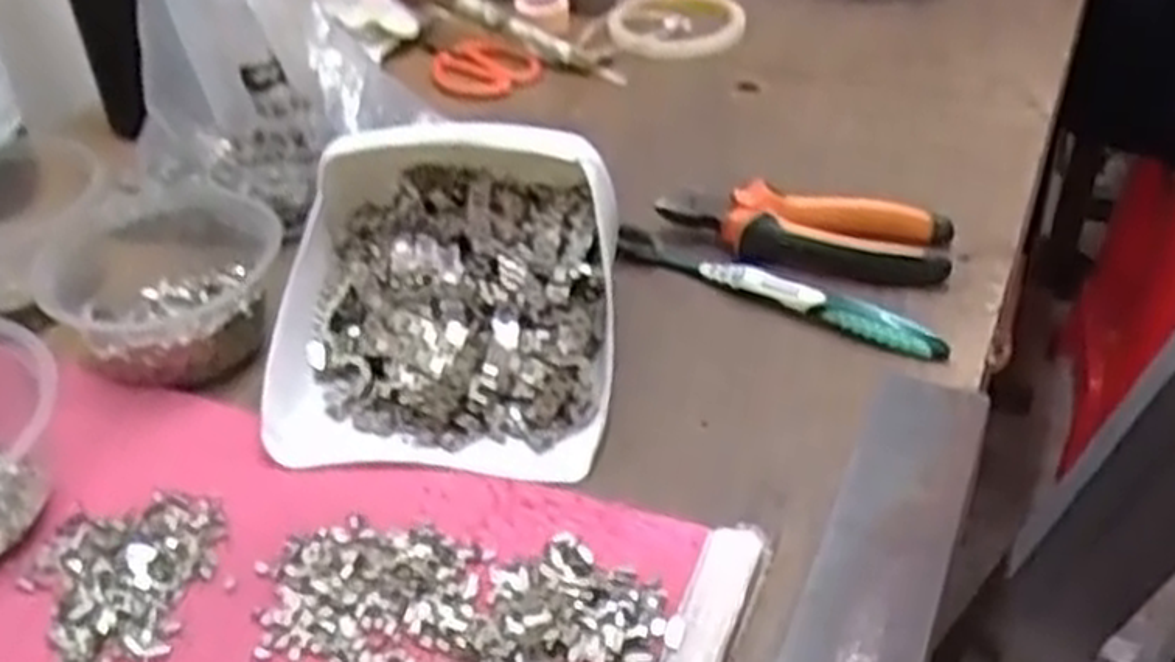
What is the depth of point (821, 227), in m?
0.63
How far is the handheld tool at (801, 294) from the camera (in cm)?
60.6
